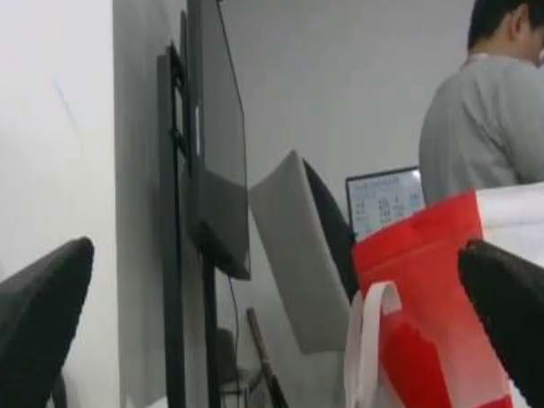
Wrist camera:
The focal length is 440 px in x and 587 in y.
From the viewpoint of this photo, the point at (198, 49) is 101 cm away.
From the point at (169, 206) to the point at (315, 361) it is 244 cm.
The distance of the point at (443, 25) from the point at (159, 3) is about 283 cm.
